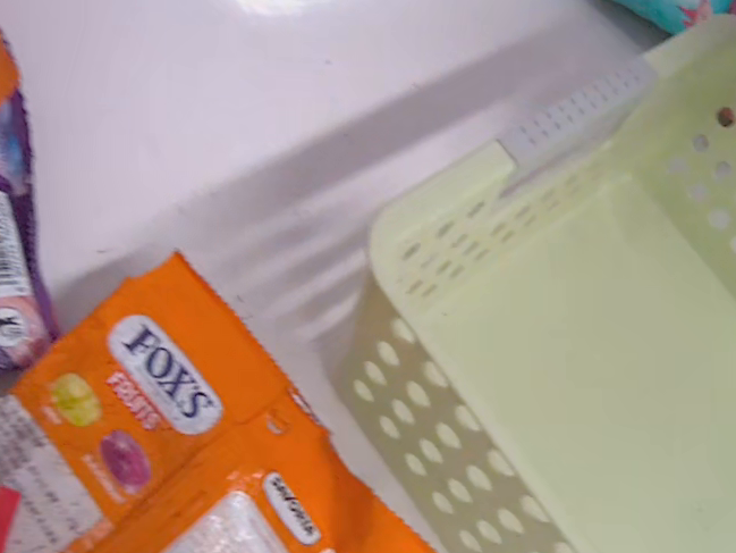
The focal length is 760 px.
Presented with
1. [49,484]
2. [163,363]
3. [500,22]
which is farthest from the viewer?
[500,22]

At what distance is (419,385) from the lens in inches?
8.89

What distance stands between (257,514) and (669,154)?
0.807ft

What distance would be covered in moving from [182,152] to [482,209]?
0.409 feet

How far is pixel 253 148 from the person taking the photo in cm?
31.8

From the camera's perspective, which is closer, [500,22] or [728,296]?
[728,296]

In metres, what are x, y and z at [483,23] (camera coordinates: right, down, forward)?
(0.058, -0.115, 0.396)

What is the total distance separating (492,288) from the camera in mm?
318

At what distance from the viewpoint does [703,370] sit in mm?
330

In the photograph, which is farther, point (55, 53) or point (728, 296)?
point (728, 296)

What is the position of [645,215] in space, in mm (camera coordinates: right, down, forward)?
(128, -24, 363)

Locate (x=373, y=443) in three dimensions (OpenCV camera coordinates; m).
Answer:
(0.002, 0.057, 0.266)

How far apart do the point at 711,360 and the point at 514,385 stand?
9.7cm

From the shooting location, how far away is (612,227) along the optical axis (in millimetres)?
353

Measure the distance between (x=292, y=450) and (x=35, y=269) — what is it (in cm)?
10.2

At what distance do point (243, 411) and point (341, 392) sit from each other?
0.049m

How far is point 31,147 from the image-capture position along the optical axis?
286 millimetres

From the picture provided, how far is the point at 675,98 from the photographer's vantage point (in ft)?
1.044

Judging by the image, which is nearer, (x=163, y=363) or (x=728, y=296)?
(x=163, y=363)

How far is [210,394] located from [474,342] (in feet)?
0.382

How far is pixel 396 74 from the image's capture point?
14.23 inches

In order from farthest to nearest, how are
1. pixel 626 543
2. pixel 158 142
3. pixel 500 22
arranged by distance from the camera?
pixel 500 22 → pixel 158 142 → pixel 626 543

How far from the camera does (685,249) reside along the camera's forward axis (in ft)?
1.178
